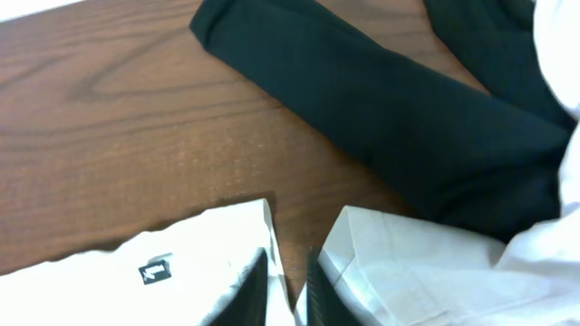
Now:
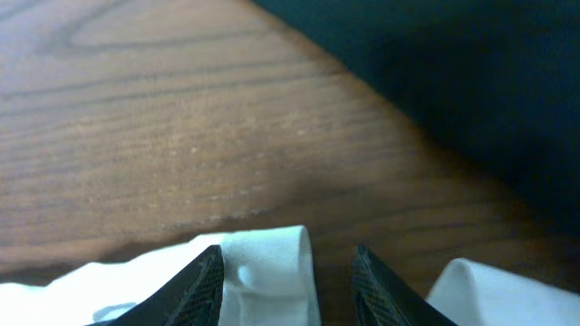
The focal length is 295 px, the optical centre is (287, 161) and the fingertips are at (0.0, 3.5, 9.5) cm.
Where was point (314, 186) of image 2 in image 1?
[270, 177]
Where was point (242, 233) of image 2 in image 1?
[231, 206]
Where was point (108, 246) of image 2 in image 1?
[146, 225]
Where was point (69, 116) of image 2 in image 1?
[102, 145]
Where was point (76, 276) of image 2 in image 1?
[131, 243]
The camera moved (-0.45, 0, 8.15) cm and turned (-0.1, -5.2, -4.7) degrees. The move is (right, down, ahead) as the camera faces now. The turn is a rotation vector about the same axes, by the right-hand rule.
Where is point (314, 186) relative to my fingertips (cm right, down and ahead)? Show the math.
Same point in image 1: (270, 177)
Lens distortion: small
Without the rotation = (270, 177) rotated by (0.1, 5.2, 4.7) degrees = (296, 176)
Shift in x = 296 - 314 = -18 px
Pixels from centre = 296 - 287 = 9 px
Depth = (focal length * move right - pixels from centre * move ahead) / shift = (295 * (-0.45) - 9 * 8.15) / (-18) = (-132.75 - 73.35) / (-18) = -206.1 / (-18) = 11.4 cm
Right of the camera = (x - centre x) * depth / focal length = (314 - 287) * 11.4 / 295 = 1.0 cm
Down from the camera = (y - centre y) * depth / focal length = (186 - 161) * 11.4 / 295 = 1.0 cm
From the fingertips = (right, down, depth) - fingertips = (1.0, 1.0, 11.4) - (0.0, 3.5, 9.5) = (1.0, -2.5, 1.9) cm
Between the fingers? no
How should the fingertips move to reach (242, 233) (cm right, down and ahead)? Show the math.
Same point in image 1: (231, 206)
Lens distortion: small
Without the rotation = (231, 206) rotated by (0.1, 5.2, 4.7) degrees = (255, 201)
Shift in y = 201 - 233 = -32 px
Pixels from centre = 201 - 161 = 40 px
Depth = (focal length * move down - pixels from centre * move ahead) / shift = (295 * 0 - 40 * 8.15) / (-32) = (0 - 326) / (-32) = -326 / (-32) = 10.2 cm
Right of the camera = (x - centre x) * depth / focal length = (242 - 287) * 10.2 / 295 = -1.6 cm
Down from the camera = (y - centre y) * depth / focal length = (233 - 161) * 10.2 / 295 = 2.5 cm
From the fingertips = (right, down, depth) - fingertips = (-1.6, 2.5, 10.2) - (0.0, 3.5, 9.5) = (-1.6, -1.0, 0.7) cm
Between the fingers? maybe
